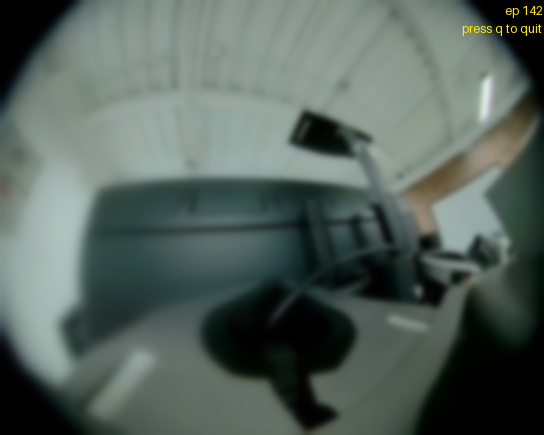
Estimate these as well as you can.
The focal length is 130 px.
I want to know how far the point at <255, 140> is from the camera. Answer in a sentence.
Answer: The depth of the point at <255, 140> is 57.3 inches.
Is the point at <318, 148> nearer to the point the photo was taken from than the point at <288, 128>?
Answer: Yes.
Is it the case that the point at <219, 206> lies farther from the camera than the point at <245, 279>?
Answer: Yes.
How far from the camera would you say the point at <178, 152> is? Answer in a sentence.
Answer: Relative to the camera, the point at <178, 152> sits at a depth of 52.5 inches.
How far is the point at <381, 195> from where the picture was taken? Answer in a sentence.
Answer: Looking through the camera, the point at <381, 195> is about 7.4 inches away.
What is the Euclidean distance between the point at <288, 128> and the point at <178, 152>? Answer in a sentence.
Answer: The point at <288, 128> and the point at <178, 152> are 55.6 inches apart.
